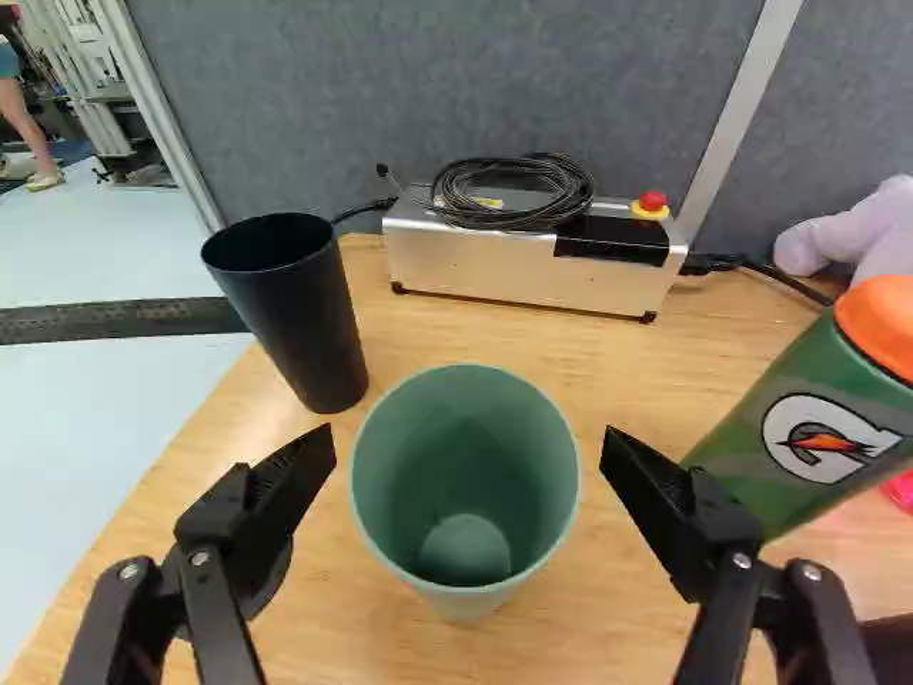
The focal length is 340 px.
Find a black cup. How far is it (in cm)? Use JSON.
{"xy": [300, 314], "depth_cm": 24.1}
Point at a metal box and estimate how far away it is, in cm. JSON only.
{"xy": [529, 263], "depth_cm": 40.4}
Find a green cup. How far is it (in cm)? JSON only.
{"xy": [464, 478], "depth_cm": 22.5}
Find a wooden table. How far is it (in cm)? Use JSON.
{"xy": [544, 634], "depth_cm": 22.0}
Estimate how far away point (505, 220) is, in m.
0.376
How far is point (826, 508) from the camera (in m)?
0.186
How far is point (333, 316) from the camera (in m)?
0.261
